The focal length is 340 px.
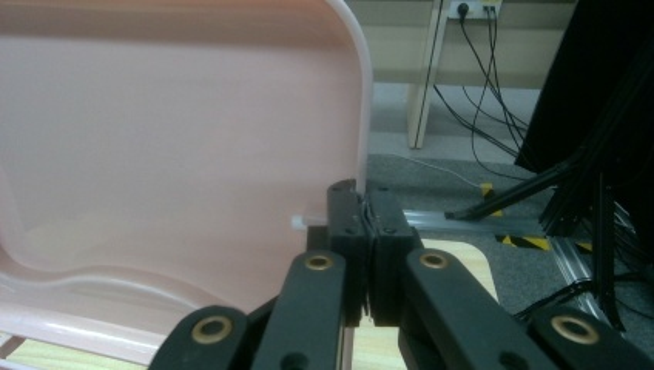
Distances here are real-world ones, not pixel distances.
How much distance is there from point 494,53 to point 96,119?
1.346 m

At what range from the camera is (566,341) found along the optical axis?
5.2 centimetres

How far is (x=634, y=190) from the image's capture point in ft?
3.481

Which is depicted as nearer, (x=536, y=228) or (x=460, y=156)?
(x=536, y=228)

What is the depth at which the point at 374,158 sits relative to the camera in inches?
59.46

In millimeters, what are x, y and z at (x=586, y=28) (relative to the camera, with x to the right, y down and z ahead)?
(675, -407, 862)

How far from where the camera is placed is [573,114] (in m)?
1.005

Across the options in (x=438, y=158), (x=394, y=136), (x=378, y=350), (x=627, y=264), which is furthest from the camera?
(x=394, y=136)

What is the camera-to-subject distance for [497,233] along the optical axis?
115.3cm

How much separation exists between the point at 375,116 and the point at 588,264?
1118 mm

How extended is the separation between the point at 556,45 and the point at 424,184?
66.2 cm

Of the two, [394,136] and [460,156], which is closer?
[460,156]

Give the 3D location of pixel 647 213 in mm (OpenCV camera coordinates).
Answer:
(978, 86, 1016)

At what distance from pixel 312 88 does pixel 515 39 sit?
51.53 inches

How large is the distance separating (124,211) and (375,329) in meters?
0.225

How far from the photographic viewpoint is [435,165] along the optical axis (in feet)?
4.748

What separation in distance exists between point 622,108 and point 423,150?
2.468ft

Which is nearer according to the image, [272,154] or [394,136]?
[272,154]

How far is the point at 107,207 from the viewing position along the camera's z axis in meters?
0.201

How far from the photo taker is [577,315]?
0.186ft

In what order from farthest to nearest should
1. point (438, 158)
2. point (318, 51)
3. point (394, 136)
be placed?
point (394, 136) → point (438, 158) → point (318, 51)

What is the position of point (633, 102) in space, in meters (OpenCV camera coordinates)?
(0.766, -0.207, 0.831)

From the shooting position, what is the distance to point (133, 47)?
174mm
